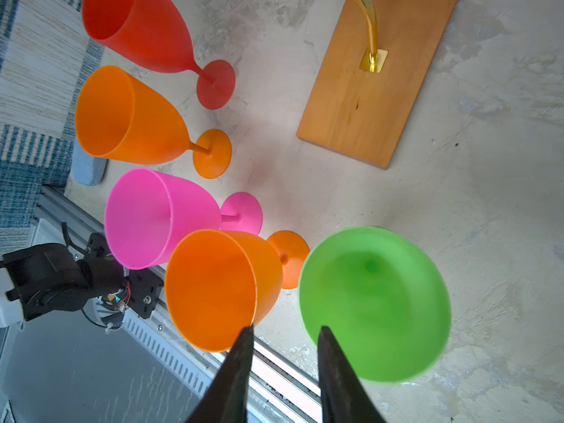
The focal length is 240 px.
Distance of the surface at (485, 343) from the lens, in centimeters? 24.8
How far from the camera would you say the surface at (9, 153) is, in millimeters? 497
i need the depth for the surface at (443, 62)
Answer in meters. 0.268
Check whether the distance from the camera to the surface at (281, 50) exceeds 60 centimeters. no
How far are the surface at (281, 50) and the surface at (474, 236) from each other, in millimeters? 334
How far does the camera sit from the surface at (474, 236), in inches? 10.0
